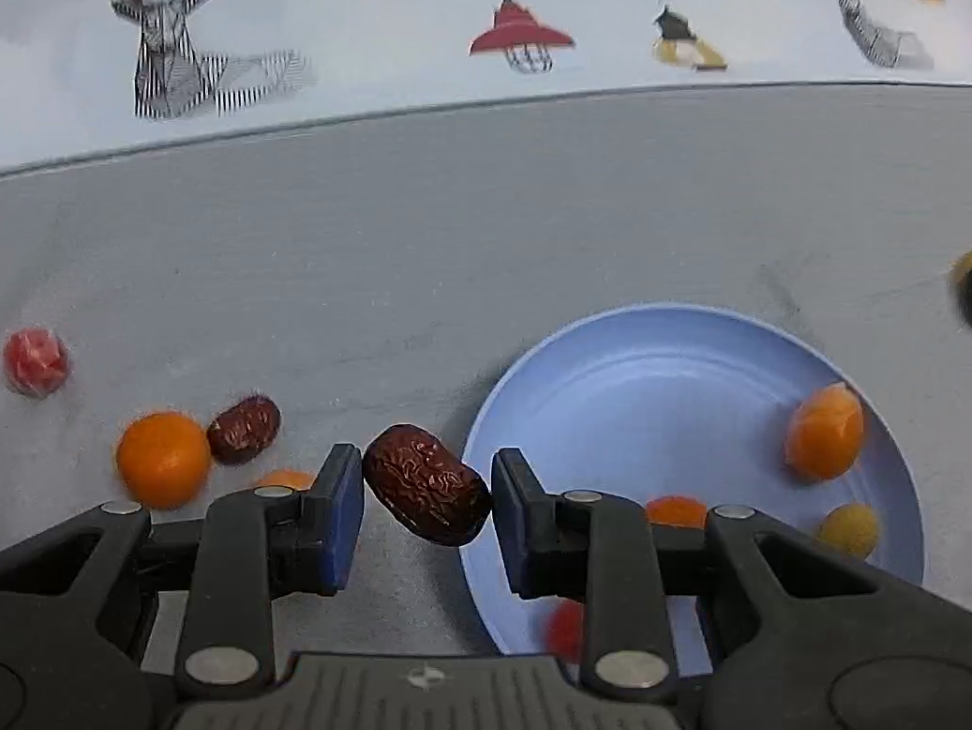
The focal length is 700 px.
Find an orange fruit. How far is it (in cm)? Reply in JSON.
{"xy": [825, 442], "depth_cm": 25.4}
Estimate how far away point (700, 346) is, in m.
0.303
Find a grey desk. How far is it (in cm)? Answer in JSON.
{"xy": [359, 268], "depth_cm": 34.7}
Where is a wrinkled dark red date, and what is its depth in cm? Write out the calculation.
Pixel: (426, 495)
Opposite edges: (396, 520), (455, 454)
Size in the image = √((455 - 396)² + (520 - 454)²) = 89 px
Real size ≈ 2.0 cm
Depth = focal length × real size / size in the image = 700 × 2.0 / 89 = 15.7 cm
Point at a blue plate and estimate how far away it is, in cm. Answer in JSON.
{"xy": [650, 343], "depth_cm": 30.3}
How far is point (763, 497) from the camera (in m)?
0.264
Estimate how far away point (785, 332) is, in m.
0.295
